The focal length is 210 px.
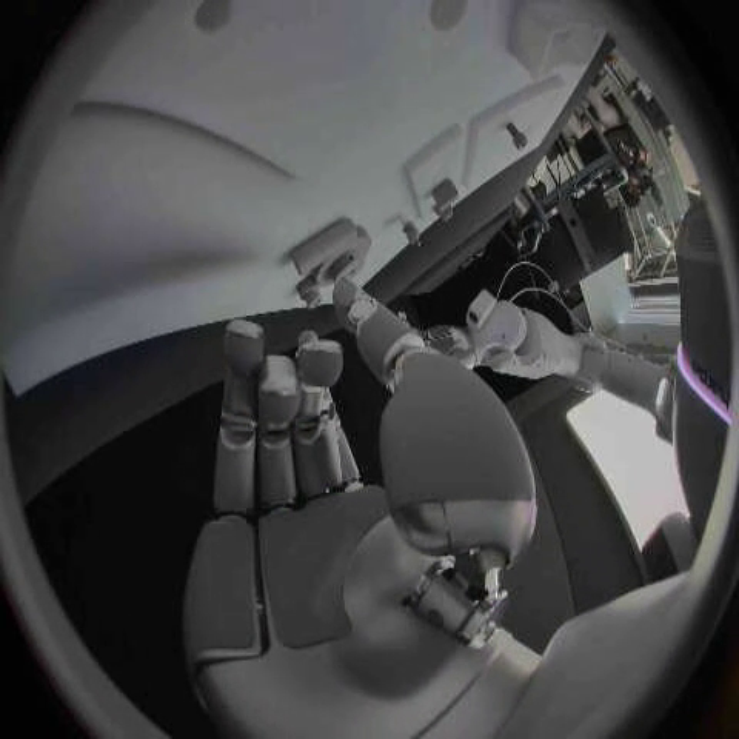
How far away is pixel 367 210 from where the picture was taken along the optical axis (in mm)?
153

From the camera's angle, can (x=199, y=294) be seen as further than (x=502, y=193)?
No

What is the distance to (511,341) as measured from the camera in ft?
1.000

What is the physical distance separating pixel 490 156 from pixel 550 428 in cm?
252.1

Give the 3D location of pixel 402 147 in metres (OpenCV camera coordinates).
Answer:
(0.024, -0.116, 0.105)

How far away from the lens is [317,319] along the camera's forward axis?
1.175 ft

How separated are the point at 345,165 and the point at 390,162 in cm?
3.8

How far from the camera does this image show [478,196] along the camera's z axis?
27.7 centimetres

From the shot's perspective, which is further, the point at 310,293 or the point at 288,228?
the point at 310,293

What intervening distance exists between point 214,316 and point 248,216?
7.9 cm

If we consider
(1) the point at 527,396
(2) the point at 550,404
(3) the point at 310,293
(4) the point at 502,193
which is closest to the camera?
(3) the point at 310,293

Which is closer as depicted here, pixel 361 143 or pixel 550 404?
pixel 361 143

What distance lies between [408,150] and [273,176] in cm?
9.4

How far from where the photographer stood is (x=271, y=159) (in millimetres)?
66

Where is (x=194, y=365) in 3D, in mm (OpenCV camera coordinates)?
(-189, -2, 183)

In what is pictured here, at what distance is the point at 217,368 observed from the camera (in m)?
0.226

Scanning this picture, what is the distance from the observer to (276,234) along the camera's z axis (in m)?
0.113

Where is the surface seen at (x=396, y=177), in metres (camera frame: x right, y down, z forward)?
(0.024, -0.117, 0.133)

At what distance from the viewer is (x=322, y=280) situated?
0.183m

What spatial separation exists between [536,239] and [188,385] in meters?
1.245

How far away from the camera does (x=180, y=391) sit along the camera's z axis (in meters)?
0.193

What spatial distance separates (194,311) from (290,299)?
107 mm

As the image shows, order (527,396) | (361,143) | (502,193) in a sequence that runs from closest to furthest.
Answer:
(361,143), (502,193), (527,396)
